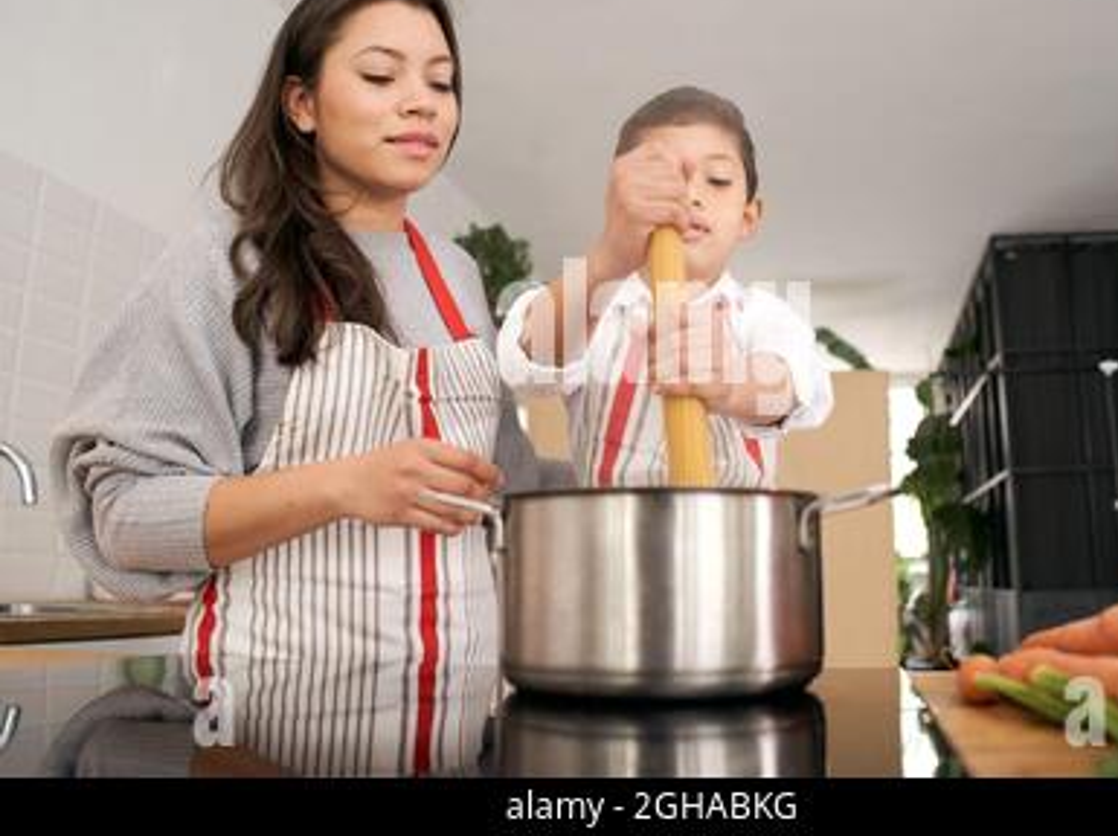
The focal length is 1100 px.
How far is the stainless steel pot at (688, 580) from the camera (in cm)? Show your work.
Edge pixels: (435, 496), (882, 496)
Actual span ≈ 19.9 cm
Span in pixels = 882 - 435 = 447 px
Distance from the camera = focal length · actual span / span in pixels = 1100 · 19.9 / 447 = 49.0 cm
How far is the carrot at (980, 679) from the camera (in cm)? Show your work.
Edge pixels: (980, 654), (980, 704)
Actual span ≈ 2.5 cm
Span in pixels = 704 - 654 = 50 px
Distance from the camera = focal length · actual span / span in pixels = 1100 · 2.5 / 50 = 55.0 cm
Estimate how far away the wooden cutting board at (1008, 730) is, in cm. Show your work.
Edge pixels: (910, 679), (1097, 773)
Actual span ≈ 8.4 cm
Span in pixels = √((1097 - 910)² + (773 - 679)²) = 209 px
Distance from the camera = focal length · actual span / span in pixels = 1100 · 8.4 / 209 = 44.2 cm
